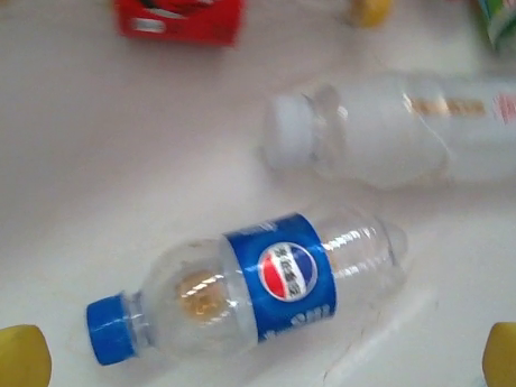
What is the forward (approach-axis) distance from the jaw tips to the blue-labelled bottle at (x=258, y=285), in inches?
~3.5 in
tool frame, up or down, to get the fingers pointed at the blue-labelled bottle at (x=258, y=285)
down
